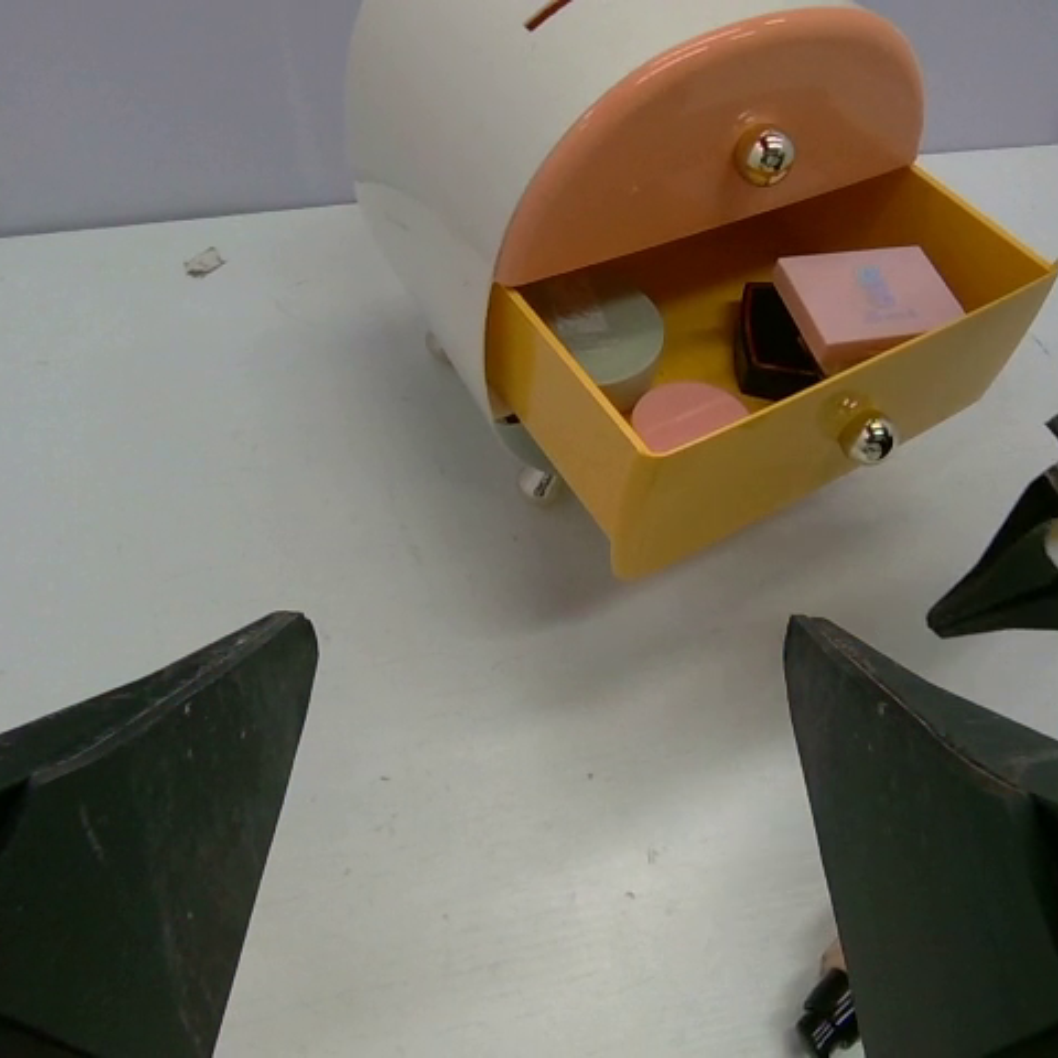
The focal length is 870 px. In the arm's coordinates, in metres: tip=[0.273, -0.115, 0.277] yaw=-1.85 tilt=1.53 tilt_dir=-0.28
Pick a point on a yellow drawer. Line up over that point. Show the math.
Yellow drawer: pixel (668, 505)
Going straight down, the gripper lands at: (508, 957)
Offset right in the image ≈ 0.048 m
Offset up in the image ≈ 0.126 m
Image right, in the arm's axes = (cos(yaw), sin(yaw)) = (cos(-1.85), sin(-1.85)) = (-0.276, -0.961)
Image up, in the arm's axes = (-sin(yaw), cos(yaw)) = (0.961, -0.276)
Move = offset right × image right + offset up × image up = 0.048 × (-0.276, -0.961) + 0.126 × (0.961, -0.276) = (0.108, -0.081) m
Goal = tip + move = (0.273, -0.115) + (0.108, -0.081) = (0.381, -0.196) m
Length of the move = √(0.108² + (-0.081)²) = 0.135 m
Already lined up (within 0.02 m)? 0.135 ≥ 0.02, so no
